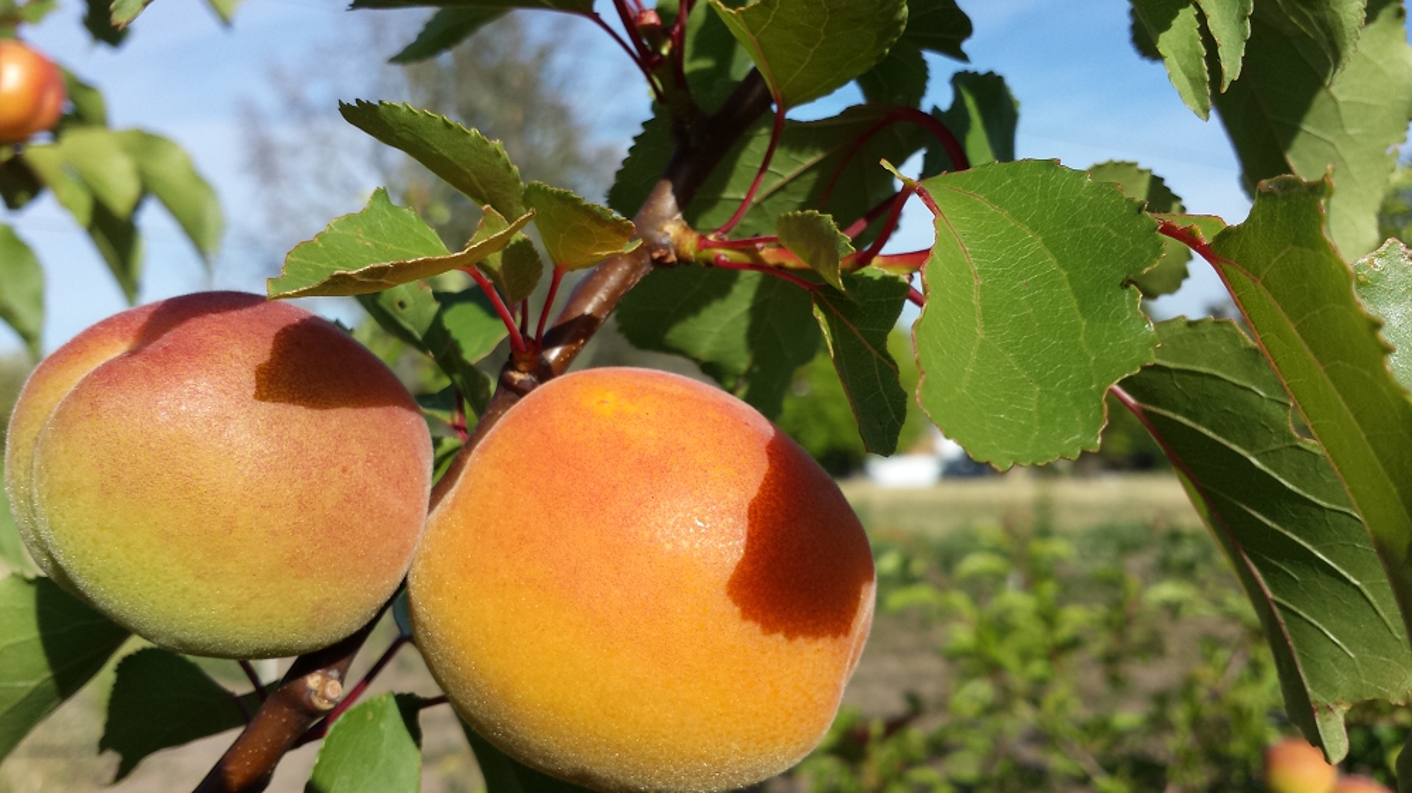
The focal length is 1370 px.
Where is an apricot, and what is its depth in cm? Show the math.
Location: (641, 584)
Edge pixels: (429, 525), (862, 648)
Apparent span = √((862 − 429)² + (648 − 525)²) = 450 px
Physical span ≈ 5.2 cm
Distance = focal length × physical span ÷ apparent span = 1370 × 5.2 ÷ 450 = 15.8 cm
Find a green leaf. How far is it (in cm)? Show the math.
Location: (1030, 308)
Edge pixels: (1007, 466), (1049, 161)
Apparent span = √((1049 − 1007)² + (466 − 161)²) = 308 px
Physical span ≈ 3.1 cm
Distance = focal length × physical span ÷ apparent span = 1370 × 3.1 ÷ 308 = 13.8 cm
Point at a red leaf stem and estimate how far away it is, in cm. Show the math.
Location: (758, 174)
Edge pixels: (723, 236), (784, 103)
Apparent span = √((784 − 723)² + (236 − 103)²) = 146 px
Physical span ≈ 1.9 cm
Distance = focal length × physical span ÷ apparent span = 1370 × 1.9 ÷ 146 = 17.8 cm
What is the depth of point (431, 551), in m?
0.168
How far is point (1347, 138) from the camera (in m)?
0.198
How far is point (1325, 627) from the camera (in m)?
0.173
